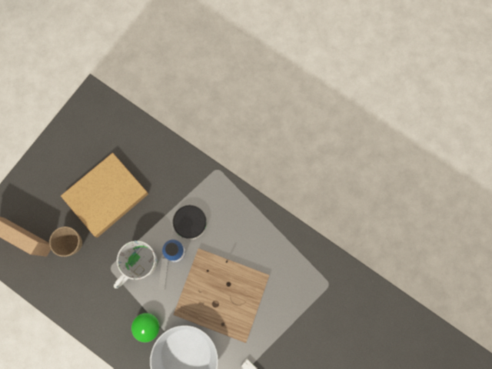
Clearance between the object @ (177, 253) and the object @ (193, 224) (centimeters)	1.4
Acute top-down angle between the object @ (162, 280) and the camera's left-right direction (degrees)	85
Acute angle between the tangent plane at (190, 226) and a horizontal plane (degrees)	0
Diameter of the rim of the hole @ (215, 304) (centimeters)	1.8
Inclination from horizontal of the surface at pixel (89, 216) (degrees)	0
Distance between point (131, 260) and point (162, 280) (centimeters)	9.3
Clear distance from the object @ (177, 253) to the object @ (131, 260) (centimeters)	1.8
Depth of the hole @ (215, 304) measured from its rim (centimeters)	1.4
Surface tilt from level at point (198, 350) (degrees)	0
